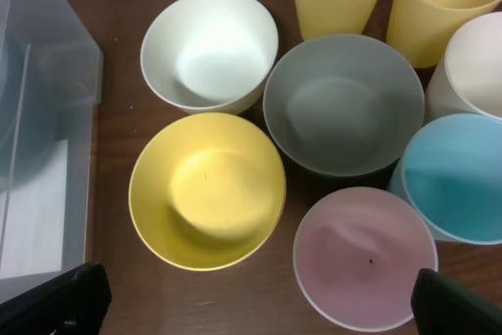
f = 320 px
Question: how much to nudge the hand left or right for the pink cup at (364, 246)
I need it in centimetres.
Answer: 8.4 centimetres right

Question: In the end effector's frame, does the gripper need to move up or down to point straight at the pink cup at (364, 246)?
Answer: down

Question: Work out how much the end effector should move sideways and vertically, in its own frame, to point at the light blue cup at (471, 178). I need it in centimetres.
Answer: 15.6 centimetres right, then 2.6 centimetres down

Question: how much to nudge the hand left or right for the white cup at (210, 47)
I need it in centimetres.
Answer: 4.7 centimetres left

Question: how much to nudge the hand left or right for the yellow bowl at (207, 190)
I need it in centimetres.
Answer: 4.4 centimetres left

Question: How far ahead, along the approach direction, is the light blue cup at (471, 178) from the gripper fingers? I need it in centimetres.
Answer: around 13.8 centimetres

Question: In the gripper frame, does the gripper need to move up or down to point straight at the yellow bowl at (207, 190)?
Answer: down

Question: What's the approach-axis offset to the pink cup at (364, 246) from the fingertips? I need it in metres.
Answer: around 0.132 metres

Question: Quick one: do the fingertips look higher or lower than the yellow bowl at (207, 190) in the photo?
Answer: lower

